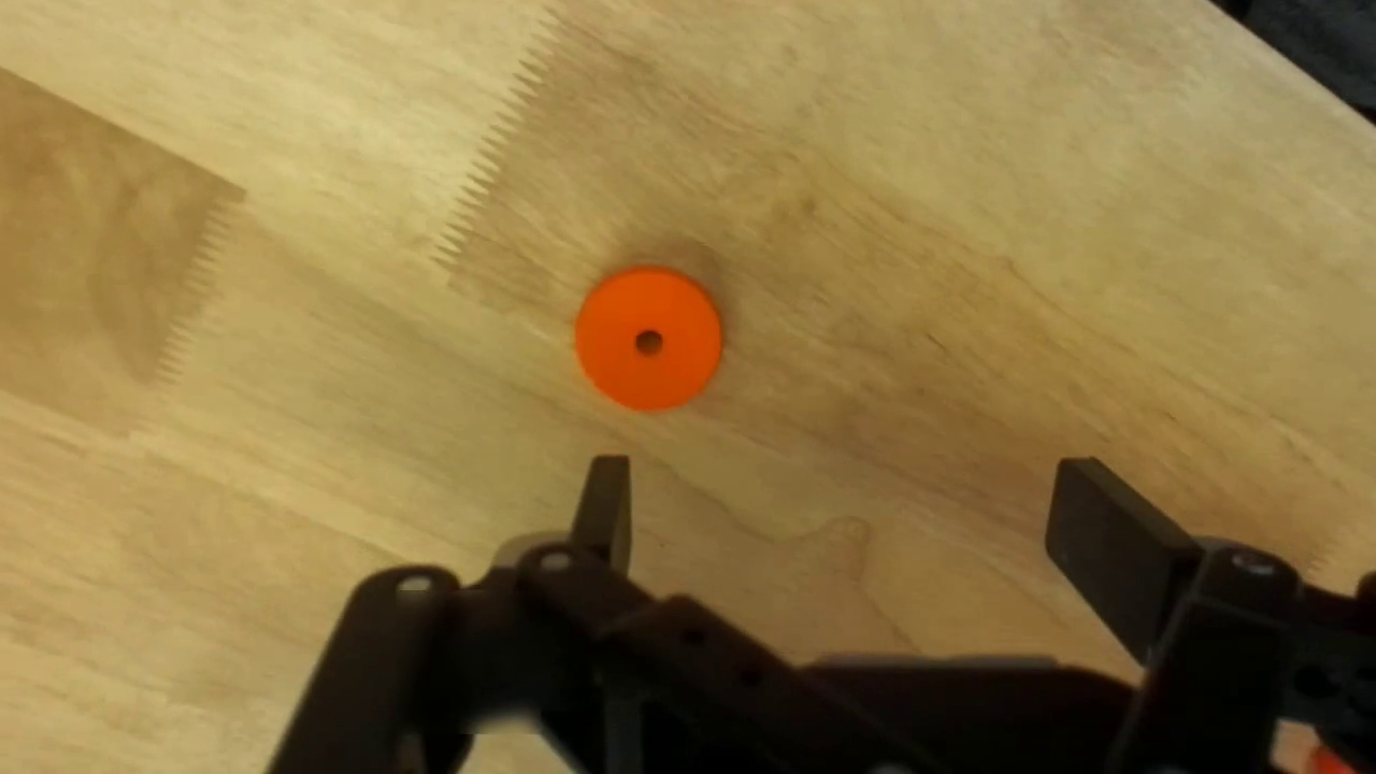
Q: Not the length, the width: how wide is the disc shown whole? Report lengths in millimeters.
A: 36
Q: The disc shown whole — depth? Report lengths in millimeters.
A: 197
